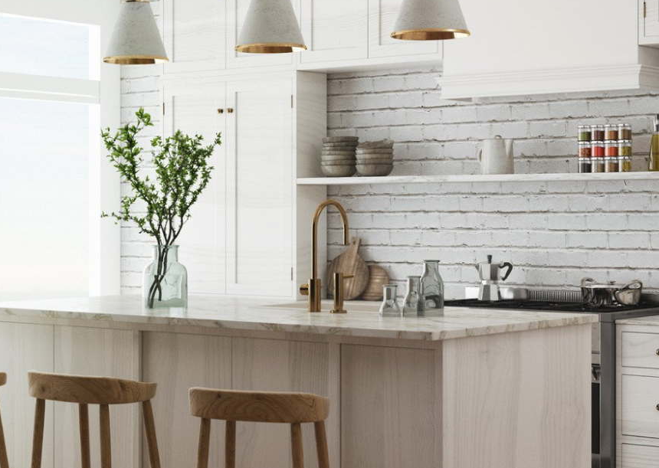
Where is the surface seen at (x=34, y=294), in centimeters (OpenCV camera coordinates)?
(-160, 33, 713)

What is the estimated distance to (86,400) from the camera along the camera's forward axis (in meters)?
3.77

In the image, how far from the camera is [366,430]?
12.3ft

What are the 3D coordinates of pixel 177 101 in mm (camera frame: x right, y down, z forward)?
(-795, -693, 6880)

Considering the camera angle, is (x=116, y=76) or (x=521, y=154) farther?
(x=116, y=76)

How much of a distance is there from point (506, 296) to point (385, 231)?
827 mm

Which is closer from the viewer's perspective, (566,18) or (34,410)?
(34,410)

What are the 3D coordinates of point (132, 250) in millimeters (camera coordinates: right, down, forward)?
(-1124, 96, 7521)

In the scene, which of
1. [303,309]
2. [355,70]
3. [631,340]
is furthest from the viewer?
[355,70]

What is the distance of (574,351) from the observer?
4.08 meters

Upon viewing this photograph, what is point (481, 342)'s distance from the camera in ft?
12.1

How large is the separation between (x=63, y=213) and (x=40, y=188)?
0.20 metres

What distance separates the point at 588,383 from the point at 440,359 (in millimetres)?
808

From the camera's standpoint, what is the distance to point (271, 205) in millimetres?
6592

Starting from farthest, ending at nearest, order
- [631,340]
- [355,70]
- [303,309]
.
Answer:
[355,70] → [631,340] → [303,309]

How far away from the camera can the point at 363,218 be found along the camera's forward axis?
6.71 m

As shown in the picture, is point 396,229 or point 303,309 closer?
point 303,309

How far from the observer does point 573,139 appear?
234 inches

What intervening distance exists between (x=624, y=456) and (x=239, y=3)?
295 centimetres

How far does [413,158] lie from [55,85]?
6.84 feet

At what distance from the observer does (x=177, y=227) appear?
6955 millimetres

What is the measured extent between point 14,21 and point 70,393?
375cm

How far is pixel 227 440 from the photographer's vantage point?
139 inches
